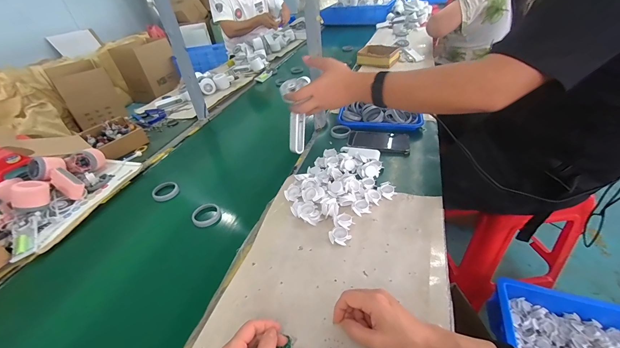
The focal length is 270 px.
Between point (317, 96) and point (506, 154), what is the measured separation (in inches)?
18.80

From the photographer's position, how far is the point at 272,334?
346 mm

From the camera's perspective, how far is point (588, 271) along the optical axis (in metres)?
1.079

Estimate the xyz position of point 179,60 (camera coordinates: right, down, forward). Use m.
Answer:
(-0.399, -0.348, 0.837)

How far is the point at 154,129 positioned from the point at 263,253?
68.5cm

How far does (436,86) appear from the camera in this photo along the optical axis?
1.544 ft

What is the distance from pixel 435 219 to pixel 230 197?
81.5 cm

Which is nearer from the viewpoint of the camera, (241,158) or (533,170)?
(533,170)

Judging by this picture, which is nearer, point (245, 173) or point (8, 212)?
point (8, 212)

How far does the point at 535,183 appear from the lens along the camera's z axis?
64.2 centimetres

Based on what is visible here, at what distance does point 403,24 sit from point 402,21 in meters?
0.072

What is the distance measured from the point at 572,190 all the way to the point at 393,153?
40.7 cm

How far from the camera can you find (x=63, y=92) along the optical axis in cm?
214.4

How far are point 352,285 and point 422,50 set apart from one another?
123.9 centimetres

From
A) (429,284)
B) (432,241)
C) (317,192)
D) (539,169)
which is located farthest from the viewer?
(539,169)

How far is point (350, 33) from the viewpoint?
2004 millimetres

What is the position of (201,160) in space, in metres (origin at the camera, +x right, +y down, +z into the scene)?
(-0.382, -0.046, 0.968)

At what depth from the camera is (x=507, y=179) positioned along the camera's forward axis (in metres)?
0.661

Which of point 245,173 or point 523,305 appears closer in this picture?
point 523,305

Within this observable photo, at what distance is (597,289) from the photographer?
105.6 centimetres

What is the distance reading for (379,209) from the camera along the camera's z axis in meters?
0.549

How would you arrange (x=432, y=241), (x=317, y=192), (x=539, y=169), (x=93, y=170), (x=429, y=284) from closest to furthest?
1. (x=429, y=284)
2. (x=432, y=241)
3. (x=317, y=192)
4. (x=539, y=169)
5. (x=93, y=170)

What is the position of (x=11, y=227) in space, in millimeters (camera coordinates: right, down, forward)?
(-620, 111, 575)
